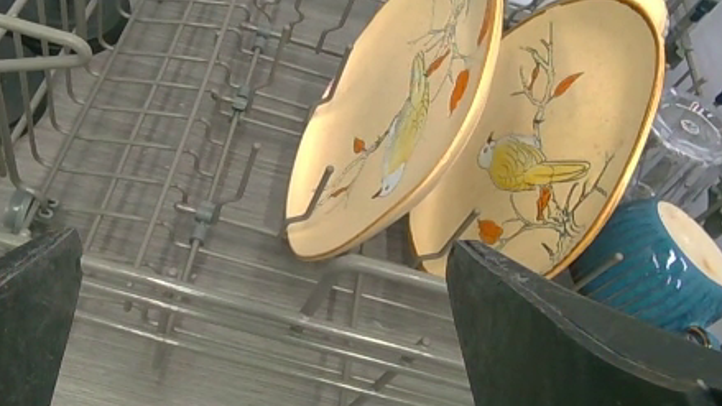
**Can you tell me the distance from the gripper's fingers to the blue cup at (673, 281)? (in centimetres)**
31.2cm

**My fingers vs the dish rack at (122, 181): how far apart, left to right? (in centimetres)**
left 10.5cm

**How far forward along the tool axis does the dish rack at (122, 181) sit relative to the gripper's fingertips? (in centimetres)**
20.9cm

